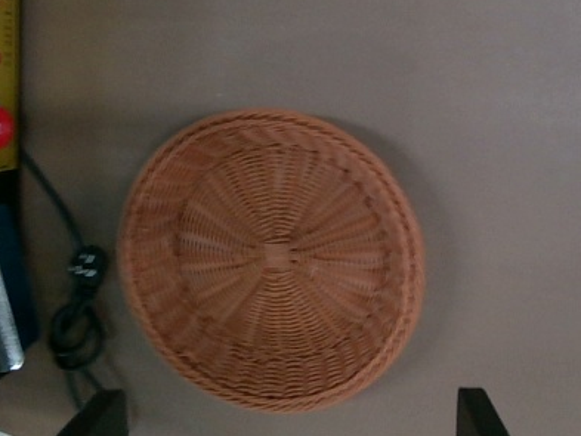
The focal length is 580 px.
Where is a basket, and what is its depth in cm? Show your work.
Position in the image: (271, 250)
Edges: (185, 129), (360, 391)
Size in the image = √((360 - 185)² + (391 - 129)²) = 315 px
True size ≈ 29.3 cm
Depth = focal length × true size / size in the image = 580 × 29.3 / 315 = 53.9 cm
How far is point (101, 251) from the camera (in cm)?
59.9
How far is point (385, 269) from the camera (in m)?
0.550
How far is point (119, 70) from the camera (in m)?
0.585
